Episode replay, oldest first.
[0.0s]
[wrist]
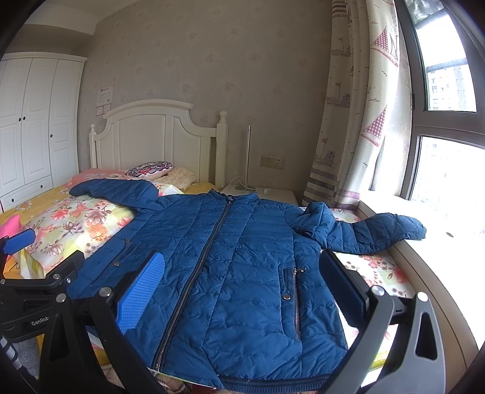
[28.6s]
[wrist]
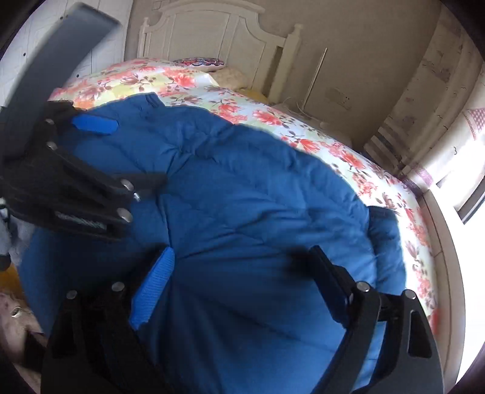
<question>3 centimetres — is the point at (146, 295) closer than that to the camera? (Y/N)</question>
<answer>N</answer>
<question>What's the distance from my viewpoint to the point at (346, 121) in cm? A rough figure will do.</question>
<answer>The distance between the lens and the point at (346, 121) is 98 centimetres.</answer>
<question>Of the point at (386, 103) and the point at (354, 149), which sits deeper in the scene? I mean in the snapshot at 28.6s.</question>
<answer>Between the point at (386, 103) and the point at (354, 149), the object deeper in the scene is the point at (354, 149).</answer>
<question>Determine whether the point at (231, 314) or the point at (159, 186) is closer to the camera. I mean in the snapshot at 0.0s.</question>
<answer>Of the point at (231, 314) and the point at (159, 186), the camera is closer to the point at (231, 314).</answer>
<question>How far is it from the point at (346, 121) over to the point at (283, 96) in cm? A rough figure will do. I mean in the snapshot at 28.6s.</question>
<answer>The real-world distance between the point at (346, 121) and the point at (283, 96) is approximately 43 centimetres.</answer>
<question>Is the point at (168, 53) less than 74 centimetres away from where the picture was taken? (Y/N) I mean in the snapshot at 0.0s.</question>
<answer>N</answer>
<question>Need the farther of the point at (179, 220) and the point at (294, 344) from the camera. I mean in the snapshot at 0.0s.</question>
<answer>From the camera's viewpoint, the farther of the point at (179, 220) and the point at (294, 344) is the point at (179, 220).</answer>
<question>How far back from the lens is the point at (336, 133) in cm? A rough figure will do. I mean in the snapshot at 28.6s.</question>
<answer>The distance between the lens and the point at (336, 133) is 97 centimetres.</answer>
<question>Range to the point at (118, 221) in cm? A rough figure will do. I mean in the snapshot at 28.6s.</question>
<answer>The image puts the point at (118, 221) at a depth of 7 centimetres.</answer>
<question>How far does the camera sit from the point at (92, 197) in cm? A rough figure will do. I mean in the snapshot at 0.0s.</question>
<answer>Relative to the camera, the point at (92, 197) sits at a depth of 53 centimetres.</answer>
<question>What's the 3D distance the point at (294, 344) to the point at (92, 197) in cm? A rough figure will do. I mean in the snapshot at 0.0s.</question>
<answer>The 3D distance between the point at (294, 344) and the point at (92, 197) comes to 74 centimetres.</answer>
